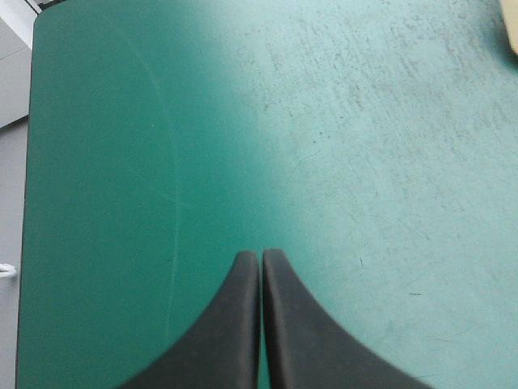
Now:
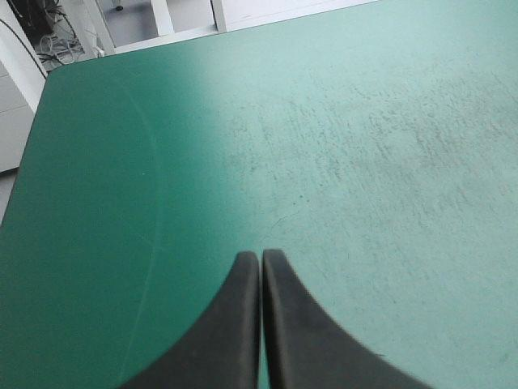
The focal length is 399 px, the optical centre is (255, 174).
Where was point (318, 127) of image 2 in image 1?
[333, 48]
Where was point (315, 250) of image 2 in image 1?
[340, 191]
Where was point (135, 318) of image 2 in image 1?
[169, 276]
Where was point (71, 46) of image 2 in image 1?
out of view
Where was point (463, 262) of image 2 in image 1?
[501, 189]
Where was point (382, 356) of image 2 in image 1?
[417, 294]
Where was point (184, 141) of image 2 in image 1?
[189, 82]
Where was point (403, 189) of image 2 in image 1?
[433, 111]
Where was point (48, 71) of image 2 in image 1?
[39, 4]
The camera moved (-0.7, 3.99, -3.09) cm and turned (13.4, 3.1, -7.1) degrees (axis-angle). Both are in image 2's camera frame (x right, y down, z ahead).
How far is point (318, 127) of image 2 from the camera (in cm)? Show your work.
In image 1: (333, 48)
Lens distortion: small
With the camera's turn undone = (333, 48) rotated by (-13.4, -3.1, 7.1) degrees = (317, 154)
Disparity in y = 154 - 127 = 27 px
Pixels from centre = 154 - 174 = -20 px
Depth = (focal length * move down - pixels from centre * move ahead) / disparity = (399 * 3.99 - (-20) * (-3.09)) / 27 = (1592.01 - 61.8) / 27 = 1530.21 / 27 = 56.7 cm
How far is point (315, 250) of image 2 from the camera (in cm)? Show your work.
In image 1: (340, 191)
Lens distortion: small
With the camera's turn undone = (340, 191) rotated by (-13.4, -3.1, 7.1) degrees = (312, 296)
Disparity in y = 296 - 250 = 46 px
Pixels from centre = 296 - 174 = 122 px
Depth = (focal length * move down - pixels from centre * move ahead) / disparity = (399 * 3.99 - 122 * (-3.09)) / 46 = (1592.01 - (-376.98)) / 46 = 1968.99 / 46 = 42.8 cm
